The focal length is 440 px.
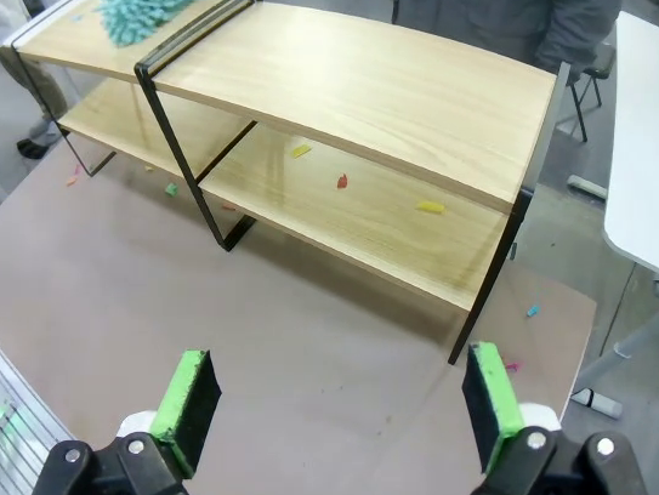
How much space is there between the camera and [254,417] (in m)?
0.517

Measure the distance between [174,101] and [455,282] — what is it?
1.676 feet

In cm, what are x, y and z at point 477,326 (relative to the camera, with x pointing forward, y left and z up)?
(56.3, -19.8, -10.6)

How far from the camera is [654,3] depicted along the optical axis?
257.6cm

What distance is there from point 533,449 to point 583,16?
680 millimetres

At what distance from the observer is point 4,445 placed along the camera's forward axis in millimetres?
583

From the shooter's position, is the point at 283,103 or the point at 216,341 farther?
the point at 216,341

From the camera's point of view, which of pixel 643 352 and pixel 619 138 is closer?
pixel 619 138

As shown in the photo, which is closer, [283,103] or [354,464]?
[283,103]

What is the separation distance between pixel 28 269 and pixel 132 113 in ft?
1.106

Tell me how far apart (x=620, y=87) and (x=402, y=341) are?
88.4cm

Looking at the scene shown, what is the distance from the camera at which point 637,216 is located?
66.8cm

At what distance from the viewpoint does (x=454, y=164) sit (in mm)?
311

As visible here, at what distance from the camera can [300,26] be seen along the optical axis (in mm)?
442

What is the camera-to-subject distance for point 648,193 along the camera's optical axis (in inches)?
27.35

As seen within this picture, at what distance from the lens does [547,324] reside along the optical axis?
0.554 meters

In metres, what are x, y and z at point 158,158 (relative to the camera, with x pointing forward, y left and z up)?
(0.583, 0.240, 0.126)
